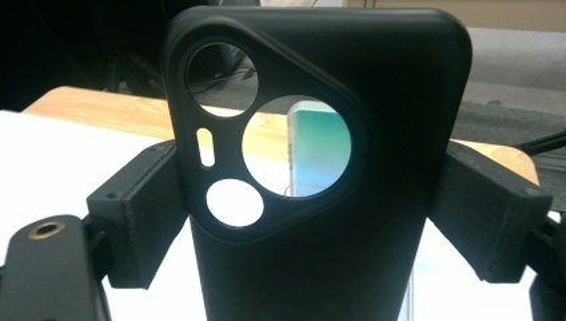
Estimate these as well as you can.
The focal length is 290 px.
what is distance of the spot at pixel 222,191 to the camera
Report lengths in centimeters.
about 33.8 centimeters
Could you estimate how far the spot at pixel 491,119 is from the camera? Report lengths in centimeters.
about 134.0 centimeters
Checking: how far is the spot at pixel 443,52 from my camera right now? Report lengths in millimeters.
about 70 millimeters
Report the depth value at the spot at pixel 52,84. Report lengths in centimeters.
about 124.8 centimeters
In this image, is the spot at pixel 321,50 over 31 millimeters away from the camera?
yep
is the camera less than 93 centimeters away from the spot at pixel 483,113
nope
